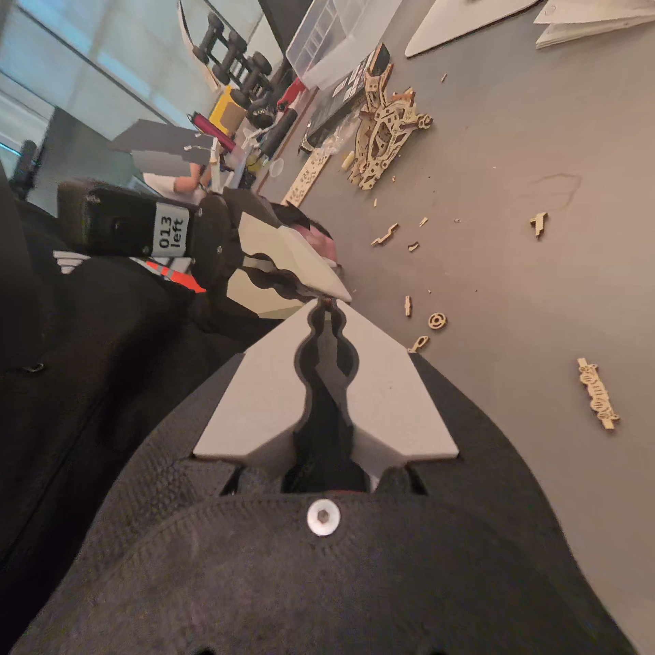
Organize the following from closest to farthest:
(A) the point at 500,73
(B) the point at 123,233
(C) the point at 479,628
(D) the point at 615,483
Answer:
(C) the point at 479,628 → (D) the point at 615,483 → (B) the point at 123,233 → (A) the point at 500,73

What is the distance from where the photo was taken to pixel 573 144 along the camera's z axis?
17.8cm

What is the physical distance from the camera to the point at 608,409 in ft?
0.395

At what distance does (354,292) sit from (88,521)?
0.259m

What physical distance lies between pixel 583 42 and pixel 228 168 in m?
1.431

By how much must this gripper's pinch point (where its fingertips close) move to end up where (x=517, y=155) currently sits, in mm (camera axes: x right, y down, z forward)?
(142, -114, 54)

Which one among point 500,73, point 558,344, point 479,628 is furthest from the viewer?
point 500,73

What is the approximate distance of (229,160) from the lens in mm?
1422

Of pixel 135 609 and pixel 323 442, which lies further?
pixel 323 442

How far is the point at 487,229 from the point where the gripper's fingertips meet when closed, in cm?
13.9

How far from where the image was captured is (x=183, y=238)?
0.742 ft

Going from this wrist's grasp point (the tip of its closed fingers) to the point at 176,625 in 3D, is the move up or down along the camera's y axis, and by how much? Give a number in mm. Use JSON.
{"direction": "down", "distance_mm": 56}

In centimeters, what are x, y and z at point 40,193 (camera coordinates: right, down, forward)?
(-291.3, -135.7, 278.6)

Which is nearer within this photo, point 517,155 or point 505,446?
point 505,446

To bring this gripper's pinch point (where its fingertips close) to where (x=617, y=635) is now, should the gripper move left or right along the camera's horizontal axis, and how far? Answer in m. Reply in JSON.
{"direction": "right", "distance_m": 0.042}

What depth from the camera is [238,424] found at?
2.77 inches

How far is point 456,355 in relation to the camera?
183 mm

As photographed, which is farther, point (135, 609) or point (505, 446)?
point (505, 446)

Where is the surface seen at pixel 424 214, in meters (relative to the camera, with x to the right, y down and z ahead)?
(0.090, -0.104, 0.254)

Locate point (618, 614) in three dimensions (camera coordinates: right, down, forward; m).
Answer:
(0.108, 0.106, 0.102)

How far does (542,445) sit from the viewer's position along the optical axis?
135mm

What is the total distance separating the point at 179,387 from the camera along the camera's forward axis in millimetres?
233

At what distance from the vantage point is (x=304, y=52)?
61.5 cm

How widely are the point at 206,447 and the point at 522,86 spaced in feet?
1.104

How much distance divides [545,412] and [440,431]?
108mm

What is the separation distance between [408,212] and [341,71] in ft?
1.630

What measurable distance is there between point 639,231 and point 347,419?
0.181 metres
